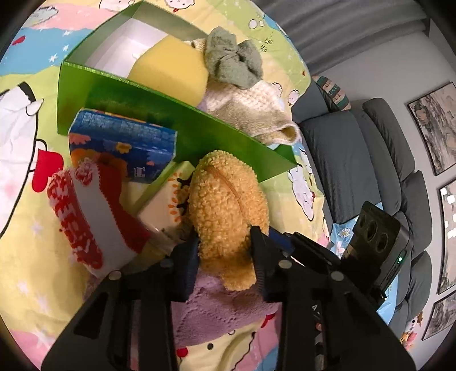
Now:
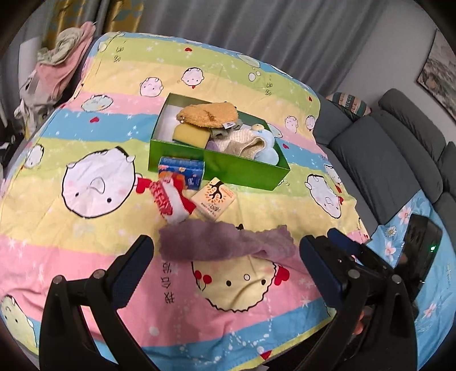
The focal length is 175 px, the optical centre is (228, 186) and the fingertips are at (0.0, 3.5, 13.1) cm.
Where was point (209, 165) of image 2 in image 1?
[181, 138]
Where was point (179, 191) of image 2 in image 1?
[113, 202]
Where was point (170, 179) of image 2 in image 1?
[92, 172]
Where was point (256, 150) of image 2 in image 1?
[280, 139]
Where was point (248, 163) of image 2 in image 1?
[254, 148]
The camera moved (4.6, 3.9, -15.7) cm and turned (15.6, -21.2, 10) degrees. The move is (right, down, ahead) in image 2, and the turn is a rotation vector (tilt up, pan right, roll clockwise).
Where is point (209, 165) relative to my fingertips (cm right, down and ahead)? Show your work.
Same point in image 1: (181, 138)
Lens distortion: small
Corrected for the turn = (181, 138) rotated by (-15.6, 21.2, -10) degrees = (244, 191)
Parallax in x = 244 − 209 = 35 px
Pixels from centre = 244 − 228 = 16 px
Depth = (focal length × move right − pixels from centre × move ahead) ÷ parallax = (175 × 4.6 − 16 × (-15.7)) ÷ 35 = (805 − (-251.2)) ÷ 35 = 1056.2 ÷ 35 = 30.2 cm
Right of the camera = (x − centre x) × depth ÷ focal length = (209 − 228) × 30.2 ÷ 175 = -3.3 cm
Down from the camera = (y − centre y) × depth ÷ focal length = (165 − 186) × 30.2 ÷ 175 = -3.6 cm
Offset = (right, down, depth) − fingertips = (-3.3, -3.6, 30.2) − (0.0, 3.5, 13.1) = (-3.3, -7.1, 17.1) cm
Is that point where the fingertips would close? no
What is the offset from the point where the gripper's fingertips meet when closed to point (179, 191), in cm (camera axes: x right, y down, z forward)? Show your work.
Same point in image 1: (113, 202)
Lens distortion: large, but it mostly cancels out here
Corrected for the turn = (113, 202) rotated by (-15.6, 21.2, -10) degrees = (194, 260)
Parallax in y = 260 − 191 = 69 px
Pixels from centre = 260 − 186 = 74 px
Depth = (focal length × move down − pixels from centre × move ahead) ÷ parallax = (175 × 3.9 − 74 × (-15.7)) ÷ 69 = (682.5 − (-1161.8)) ÷ 69 = 1844.3 ÷ 69 = 26.7 cm
Right of the camera ≈ -7.7 cm
Down from the camera ≈ 0.7 cm
Offset = (right, down, depth) − fingertips = (-7.7, 0.7, 26.7) − (0.0, 3.5, 13.1) = (-7.7, -2.8, 13.6) cm
Is that point where the fingertips would close? no
